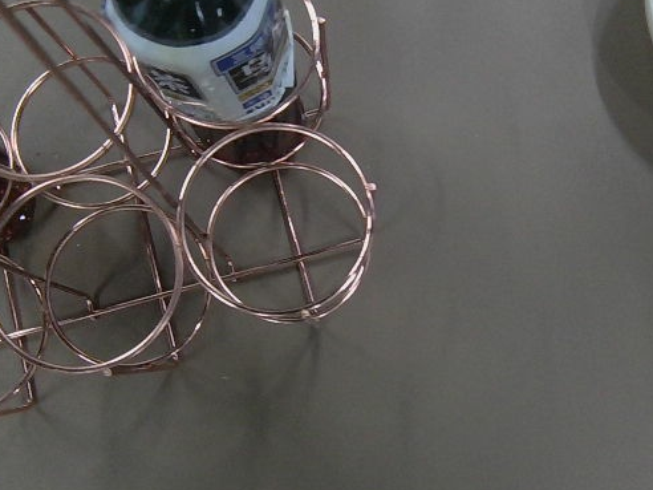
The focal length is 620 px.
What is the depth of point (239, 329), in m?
0.378
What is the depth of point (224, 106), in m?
0.261
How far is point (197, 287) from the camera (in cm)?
37.9
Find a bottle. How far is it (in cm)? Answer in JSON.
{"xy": [199, 15], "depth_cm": 21.1}
